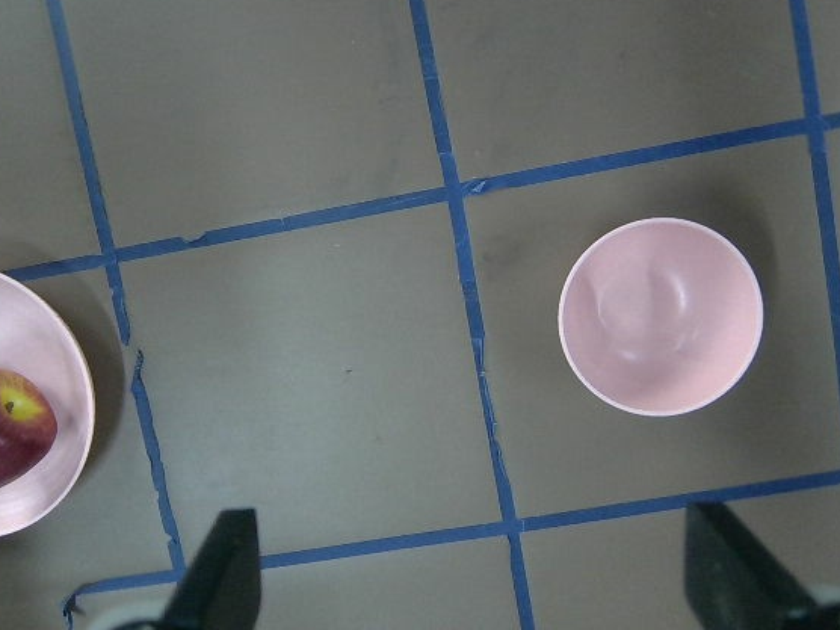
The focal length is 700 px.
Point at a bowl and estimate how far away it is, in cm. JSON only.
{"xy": [659, 316], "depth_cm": 45.5}
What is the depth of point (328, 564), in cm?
49.5
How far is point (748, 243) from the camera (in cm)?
45.3
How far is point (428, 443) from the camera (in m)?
0.48
